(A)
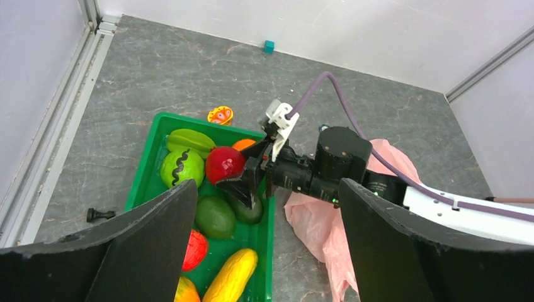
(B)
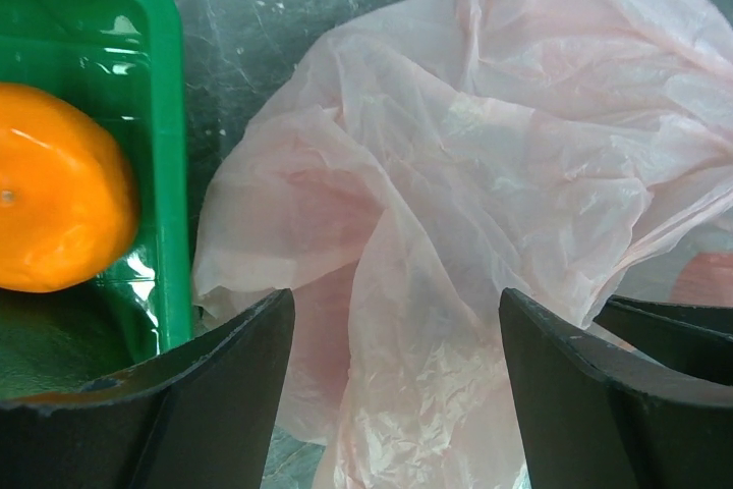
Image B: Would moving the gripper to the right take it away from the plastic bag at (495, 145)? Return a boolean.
False
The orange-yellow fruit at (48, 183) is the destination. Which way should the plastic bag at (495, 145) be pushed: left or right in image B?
left
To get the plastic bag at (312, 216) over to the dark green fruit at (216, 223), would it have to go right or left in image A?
left
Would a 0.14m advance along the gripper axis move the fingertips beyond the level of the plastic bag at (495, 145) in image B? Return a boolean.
True
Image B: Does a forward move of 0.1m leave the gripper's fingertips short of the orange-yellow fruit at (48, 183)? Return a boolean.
False
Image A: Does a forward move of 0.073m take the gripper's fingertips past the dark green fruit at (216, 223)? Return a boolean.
False
